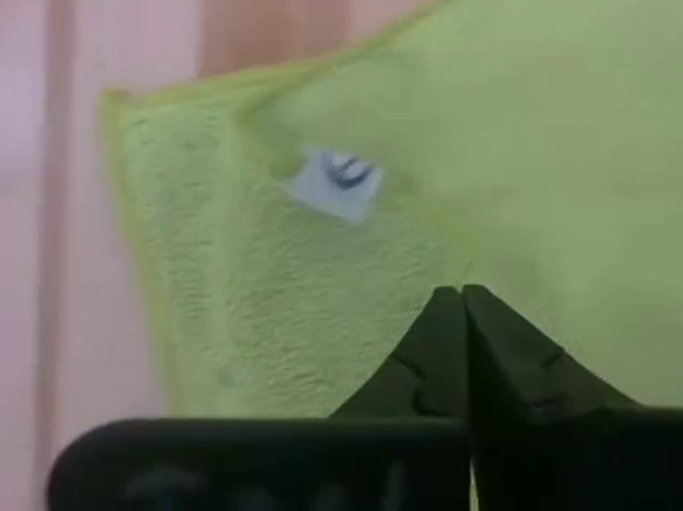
1. Give me the width of the white label at <337, 180>, please. [mm]
19 millimeters
2. From this vantage point, how far off is the white label at <337, 180>?
(a) 143 millimeters
(b) 74 millimeters
a
3. Depth of the lime green towel at <640, 122> from the viewer?
(a) 137 millimeters
(b) 194 millimeters
a
